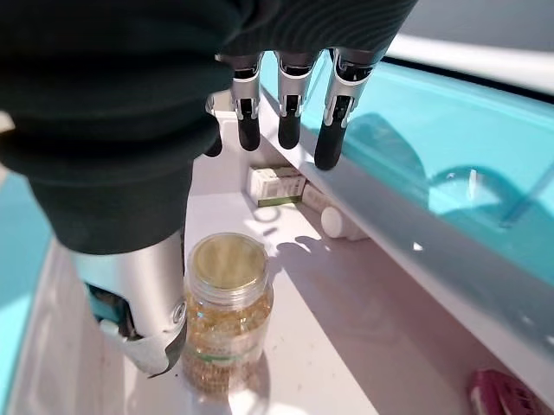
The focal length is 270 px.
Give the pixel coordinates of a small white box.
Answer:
(275, 184)

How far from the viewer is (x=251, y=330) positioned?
141mm

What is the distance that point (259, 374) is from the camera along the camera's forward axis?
19.1cm

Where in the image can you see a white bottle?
(341, 222)

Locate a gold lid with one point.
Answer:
(227,264)

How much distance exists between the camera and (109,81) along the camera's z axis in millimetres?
40

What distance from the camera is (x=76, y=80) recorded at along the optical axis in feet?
0.13

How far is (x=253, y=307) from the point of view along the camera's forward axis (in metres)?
0.14

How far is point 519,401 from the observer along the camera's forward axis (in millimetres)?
173
